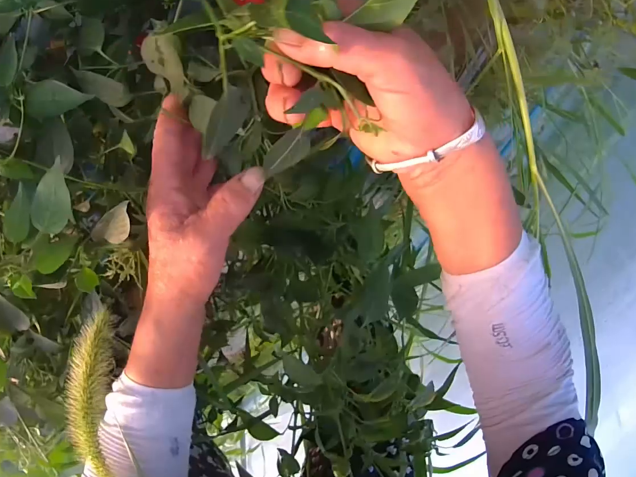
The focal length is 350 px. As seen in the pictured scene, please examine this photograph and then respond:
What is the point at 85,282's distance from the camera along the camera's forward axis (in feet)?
0.683

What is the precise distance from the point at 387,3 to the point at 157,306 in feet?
0.724

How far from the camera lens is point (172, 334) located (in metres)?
0.212

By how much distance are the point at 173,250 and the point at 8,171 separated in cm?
12.7

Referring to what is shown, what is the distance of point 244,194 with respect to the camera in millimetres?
205

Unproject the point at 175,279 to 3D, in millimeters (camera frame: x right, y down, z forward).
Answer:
(-86, 26, 202)

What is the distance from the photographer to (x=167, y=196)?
201 mm

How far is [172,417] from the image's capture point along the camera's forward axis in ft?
0.757

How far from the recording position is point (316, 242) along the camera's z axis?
346mm

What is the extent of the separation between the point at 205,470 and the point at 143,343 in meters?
0.215

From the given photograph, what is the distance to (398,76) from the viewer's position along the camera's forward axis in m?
0.139

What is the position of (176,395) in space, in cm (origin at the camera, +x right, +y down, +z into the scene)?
(-10.3, 12.2, 23.2)

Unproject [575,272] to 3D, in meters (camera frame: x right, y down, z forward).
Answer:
(0.162, 0.022, 0.173)

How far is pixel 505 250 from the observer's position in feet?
0.618

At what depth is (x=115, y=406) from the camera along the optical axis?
0.212m
